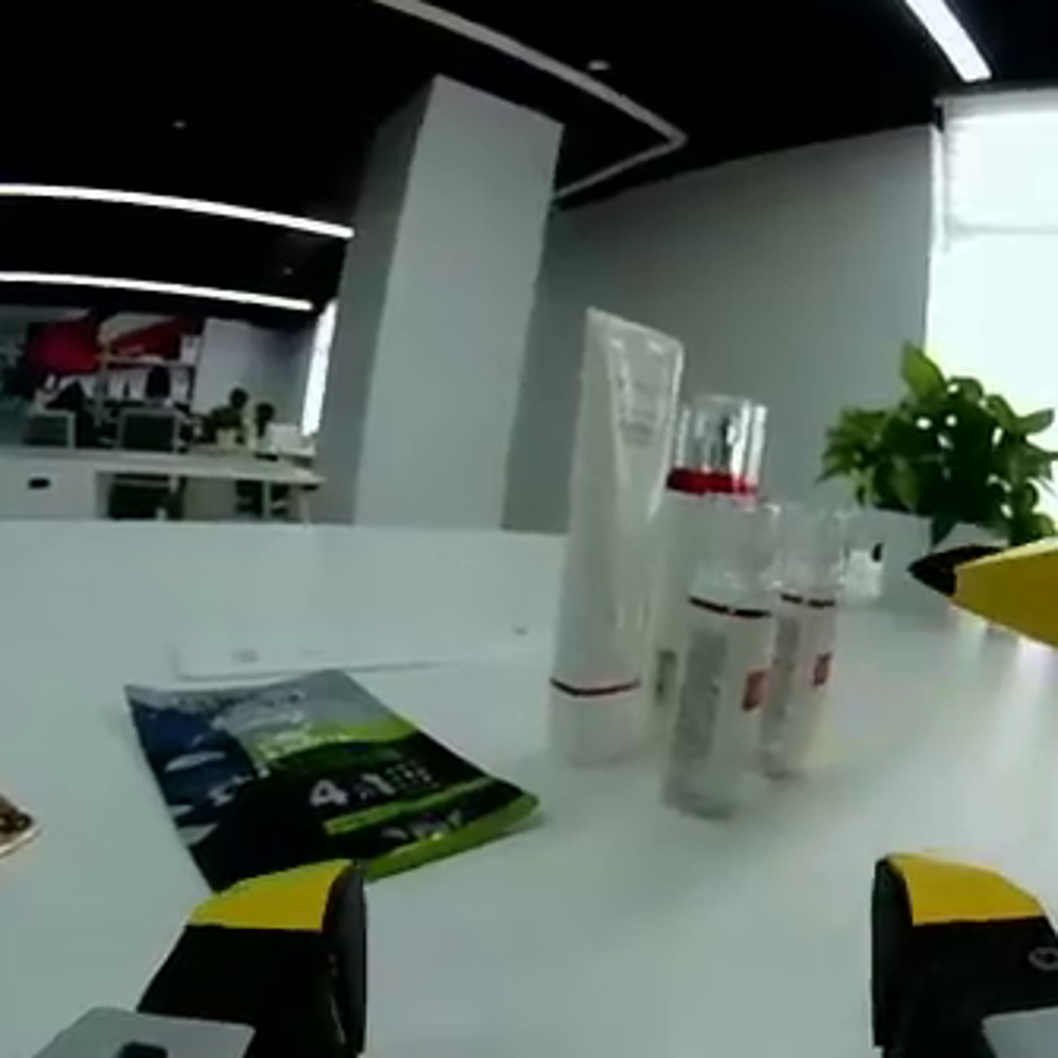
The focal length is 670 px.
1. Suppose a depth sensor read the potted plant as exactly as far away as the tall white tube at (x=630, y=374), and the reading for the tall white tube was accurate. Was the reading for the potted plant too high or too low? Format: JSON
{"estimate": "too low"}
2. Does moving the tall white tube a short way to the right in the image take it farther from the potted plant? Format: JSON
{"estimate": "no"}
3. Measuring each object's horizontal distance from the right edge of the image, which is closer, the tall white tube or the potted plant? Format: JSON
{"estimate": "the potted plant"}
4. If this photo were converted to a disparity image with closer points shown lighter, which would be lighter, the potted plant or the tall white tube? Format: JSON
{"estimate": "the tall white tube"}
